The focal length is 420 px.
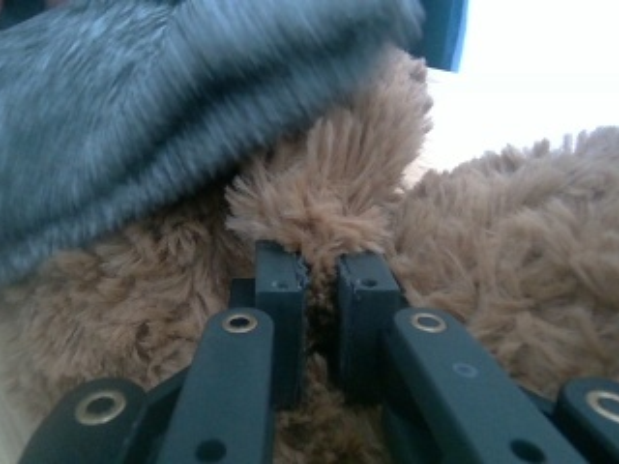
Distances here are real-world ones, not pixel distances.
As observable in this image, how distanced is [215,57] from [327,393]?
0.073 metres

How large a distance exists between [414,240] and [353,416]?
0.043m

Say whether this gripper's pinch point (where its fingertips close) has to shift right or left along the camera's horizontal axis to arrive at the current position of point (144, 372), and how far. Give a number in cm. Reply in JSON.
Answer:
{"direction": "left", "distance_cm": 4.0}

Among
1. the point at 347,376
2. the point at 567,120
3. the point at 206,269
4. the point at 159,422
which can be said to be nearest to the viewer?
the point at 159,422

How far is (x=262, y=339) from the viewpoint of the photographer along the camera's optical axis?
0.066m

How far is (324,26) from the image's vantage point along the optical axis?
8.6cm

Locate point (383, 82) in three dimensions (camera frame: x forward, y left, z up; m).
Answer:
(0.107, -0.018, 0.037)

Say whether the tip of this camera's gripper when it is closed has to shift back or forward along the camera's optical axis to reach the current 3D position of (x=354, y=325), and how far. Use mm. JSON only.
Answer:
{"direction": "back", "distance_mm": 33}

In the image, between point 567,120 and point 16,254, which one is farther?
point 567,120

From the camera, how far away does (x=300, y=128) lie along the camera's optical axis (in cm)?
10.2

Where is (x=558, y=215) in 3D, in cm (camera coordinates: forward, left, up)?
(9.6, -5.4, 0.4)

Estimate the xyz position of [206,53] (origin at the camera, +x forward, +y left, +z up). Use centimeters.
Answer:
(8.5, 2.1, 3.7)

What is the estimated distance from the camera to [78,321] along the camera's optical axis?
0.365ft

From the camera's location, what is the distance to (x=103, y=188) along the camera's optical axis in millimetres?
107

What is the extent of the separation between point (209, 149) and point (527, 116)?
0.379 metres

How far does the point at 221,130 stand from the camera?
0.324 feet

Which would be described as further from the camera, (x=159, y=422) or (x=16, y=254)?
(x=16, y=254)

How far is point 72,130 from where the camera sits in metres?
0.125

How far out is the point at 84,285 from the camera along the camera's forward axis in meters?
0.116

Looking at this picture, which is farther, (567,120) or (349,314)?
(567,120)

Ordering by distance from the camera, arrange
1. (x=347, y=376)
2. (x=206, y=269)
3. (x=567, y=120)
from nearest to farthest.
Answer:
(x=347, y=376)
(x=206, y=269)
(x=567, y=120)

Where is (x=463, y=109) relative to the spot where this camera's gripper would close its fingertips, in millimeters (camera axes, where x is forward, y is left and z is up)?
(306, -148, 125)

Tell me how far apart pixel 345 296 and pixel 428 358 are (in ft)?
0.072

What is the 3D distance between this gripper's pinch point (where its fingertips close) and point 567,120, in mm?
367

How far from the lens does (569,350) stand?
0.087 m

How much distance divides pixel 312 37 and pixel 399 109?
32 millimetres

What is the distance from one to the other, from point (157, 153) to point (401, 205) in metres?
0.064
